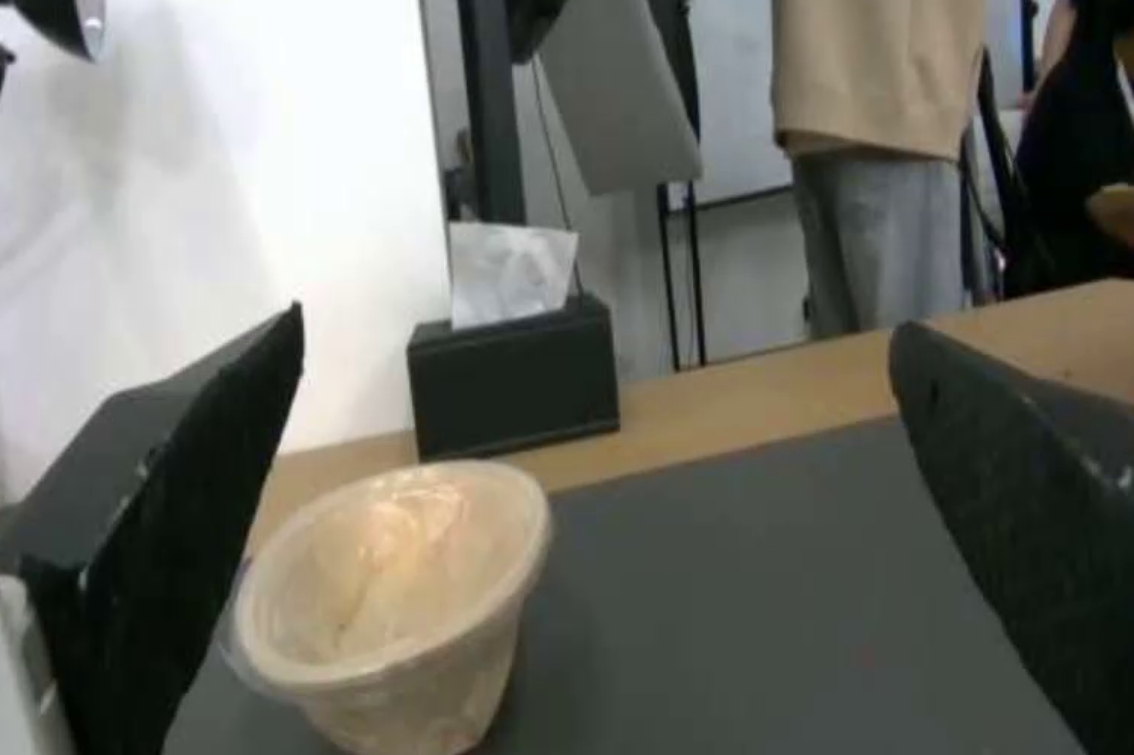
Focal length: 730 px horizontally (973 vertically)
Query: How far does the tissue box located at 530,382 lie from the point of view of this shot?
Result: 709 millimetres.
